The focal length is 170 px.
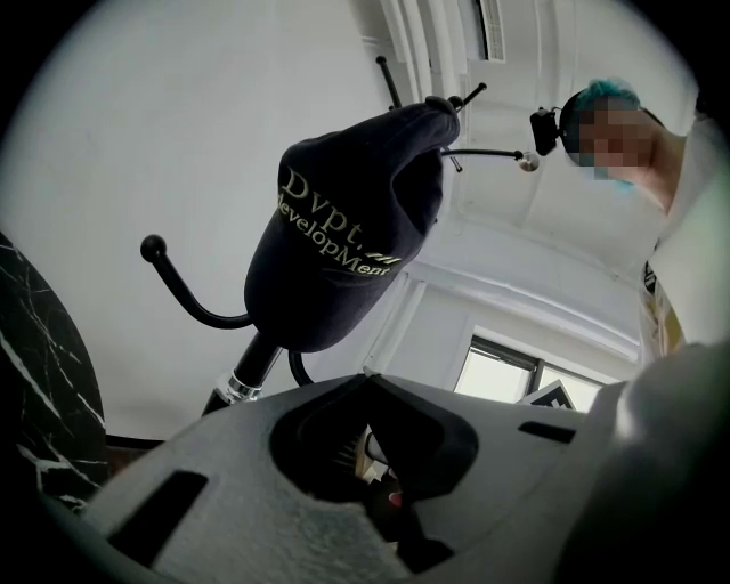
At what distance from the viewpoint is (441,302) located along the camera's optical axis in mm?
1634

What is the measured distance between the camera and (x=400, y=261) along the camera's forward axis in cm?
9.8

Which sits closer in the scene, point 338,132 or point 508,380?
point 338,132

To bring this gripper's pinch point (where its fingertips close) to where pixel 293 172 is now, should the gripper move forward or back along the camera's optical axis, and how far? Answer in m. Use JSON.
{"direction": "back", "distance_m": 0.033}

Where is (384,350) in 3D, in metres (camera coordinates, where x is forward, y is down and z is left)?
(1.449, 0.523, -0.165)

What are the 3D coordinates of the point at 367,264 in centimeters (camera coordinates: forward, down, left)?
(9.4, -1.5, -0.1)

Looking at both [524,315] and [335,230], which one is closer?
[335,230]

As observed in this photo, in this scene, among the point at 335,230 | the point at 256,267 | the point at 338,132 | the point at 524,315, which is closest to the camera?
the point at 338,132

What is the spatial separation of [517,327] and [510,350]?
28.4 centimetres

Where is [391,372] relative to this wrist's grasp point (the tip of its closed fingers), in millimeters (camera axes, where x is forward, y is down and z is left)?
(1305, 662, -217)

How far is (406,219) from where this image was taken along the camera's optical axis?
7.4 centimetres

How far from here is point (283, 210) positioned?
90mm

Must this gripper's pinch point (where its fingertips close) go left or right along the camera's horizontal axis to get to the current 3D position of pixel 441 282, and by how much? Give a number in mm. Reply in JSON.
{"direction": "right", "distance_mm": 701}

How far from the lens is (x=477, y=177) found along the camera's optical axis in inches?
64.31

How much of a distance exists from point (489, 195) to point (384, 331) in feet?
6.86

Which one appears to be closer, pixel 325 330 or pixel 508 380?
pixel 325 330

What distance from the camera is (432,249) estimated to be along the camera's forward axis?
1.76 m

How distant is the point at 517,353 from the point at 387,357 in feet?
4.80

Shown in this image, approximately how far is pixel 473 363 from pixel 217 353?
7.012 ft

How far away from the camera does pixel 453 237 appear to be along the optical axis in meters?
1.81

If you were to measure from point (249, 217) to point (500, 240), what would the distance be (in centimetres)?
238.9

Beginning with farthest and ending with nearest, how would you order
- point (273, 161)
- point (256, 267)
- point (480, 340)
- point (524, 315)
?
point (480, 340) > point (524, 315) > point (273, 161) > point (256, 267)

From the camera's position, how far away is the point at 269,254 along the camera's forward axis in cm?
11.4

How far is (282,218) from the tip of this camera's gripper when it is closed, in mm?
115

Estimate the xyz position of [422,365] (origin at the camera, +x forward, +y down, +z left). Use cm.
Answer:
(141.1, 66.1, -49.9)

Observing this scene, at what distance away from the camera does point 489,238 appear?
174.5cm

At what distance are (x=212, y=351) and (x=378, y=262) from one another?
0.92 m
